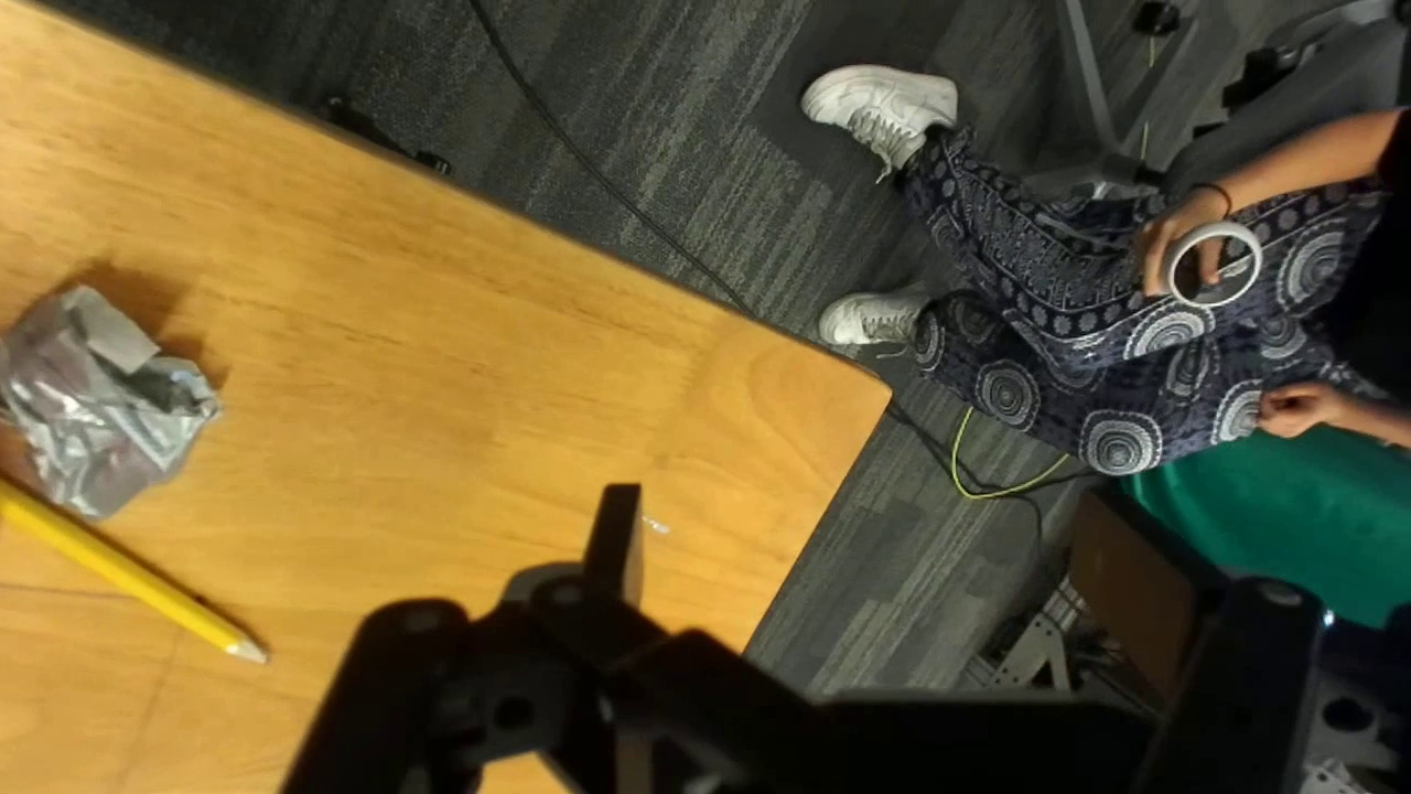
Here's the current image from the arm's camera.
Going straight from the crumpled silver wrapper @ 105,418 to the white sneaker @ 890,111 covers 1232 mm.
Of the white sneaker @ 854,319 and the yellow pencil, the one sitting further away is the white sneaker.
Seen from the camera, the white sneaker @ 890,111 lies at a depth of 1254 mm.
